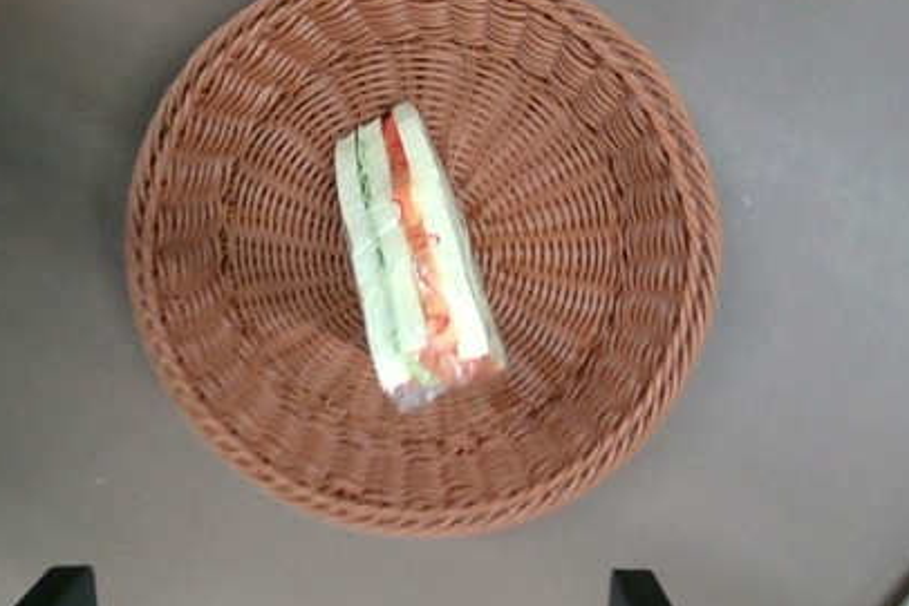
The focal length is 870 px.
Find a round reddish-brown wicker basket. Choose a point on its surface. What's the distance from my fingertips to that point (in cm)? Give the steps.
Where the fingertips would meet: pixel (360, 580), depth ≈ 16.3 cm
Round reddish-brown wicker basket: pixel (598, 336), depth ≈ 47.4 cm
Ahead = object depth - fingertip depth = 47.4 - 16.3 = 31.1 cm
Right of the fingertips ≈ 10.7 cm
Down from the fingertips ≈ -3.4 cm
Distance = sqrt(ahead^2 + right^2 + down^2) = sqrt(31.1^2 + 10.7^2 + (-3.4)^2) = 33.1 cm
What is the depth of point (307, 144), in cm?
45.9
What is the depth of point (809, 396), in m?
0.491
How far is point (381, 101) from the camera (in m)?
0.450
